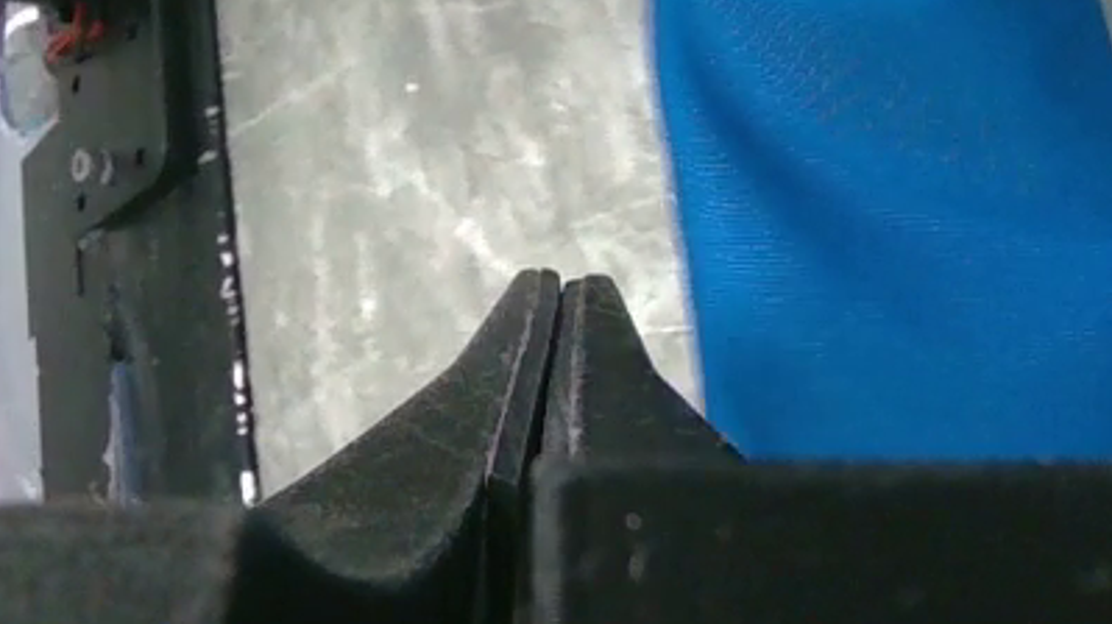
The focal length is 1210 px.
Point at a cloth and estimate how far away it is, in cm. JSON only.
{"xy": [926, 224], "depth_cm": 15.6}
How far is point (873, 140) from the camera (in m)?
0.16
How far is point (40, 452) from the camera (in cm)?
38.6
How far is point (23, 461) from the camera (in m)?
0.39
